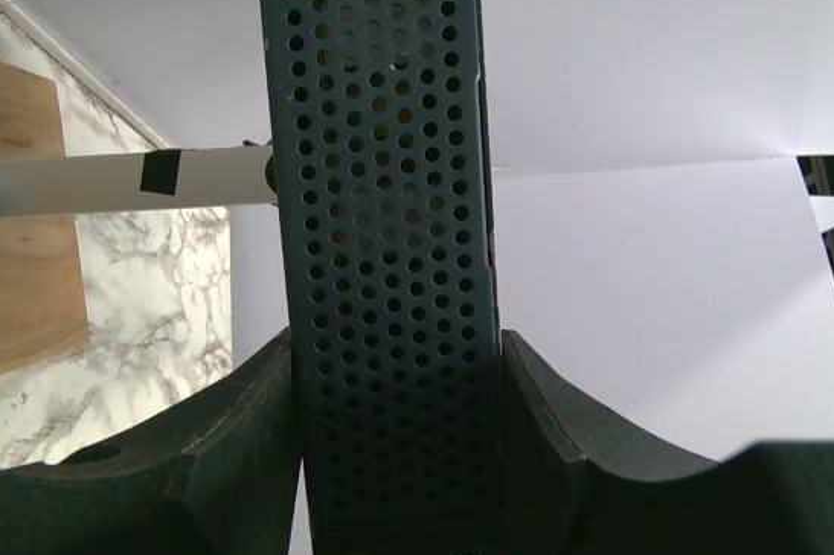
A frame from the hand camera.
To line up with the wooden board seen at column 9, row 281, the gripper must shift left.
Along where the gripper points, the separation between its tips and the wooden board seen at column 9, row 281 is 18 centimetres.
